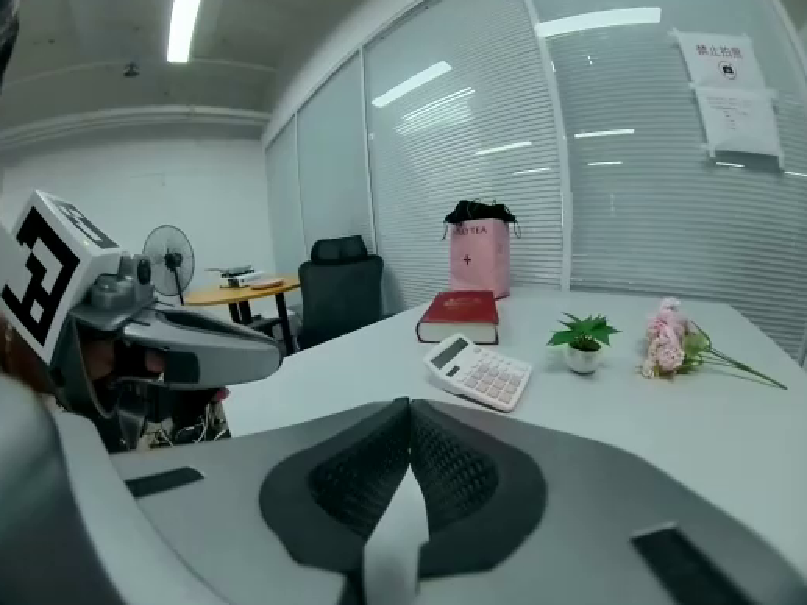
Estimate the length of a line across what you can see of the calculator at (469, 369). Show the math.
True size ~ 15.0 cm
Opposite edges: (431, 352), (521, 392)
Size in pixels = sqrt((521 - 431)**2 + (392 - 352)**2) = 98 px
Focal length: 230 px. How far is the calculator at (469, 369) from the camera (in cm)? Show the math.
Distance from the camera = focal length * true size / size in pixels = 230 * 15.0 / 98 = 35.2 cm
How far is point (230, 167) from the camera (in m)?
2.576
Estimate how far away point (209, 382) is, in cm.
10.8
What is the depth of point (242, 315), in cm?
148.7
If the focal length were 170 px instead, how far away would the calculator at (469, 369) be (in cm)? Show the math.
Distance from the camera = focal length * true size / size in pixels = 170 * 15.0 / 98 = 26.0 cm
